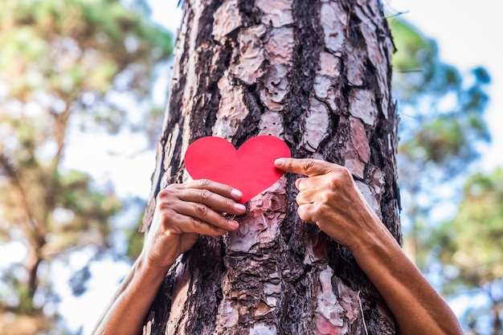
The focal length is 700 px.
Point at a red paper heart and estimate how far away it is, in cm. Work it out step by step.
Location: (237, 162)
Edge pixels: (185, 160), (288, 157)
Apparent size = √((288 - 185)² + (160 - 157)²) = 103 px
Actual size ≈ 12.3 cm
Depth = focal length · actual size / apparent size = 700 · 12.3 / 103 = 83.6 cm
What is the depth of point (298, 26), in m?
0.96
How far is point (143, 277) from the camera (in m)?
0.84
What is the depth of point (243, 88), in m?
0.91
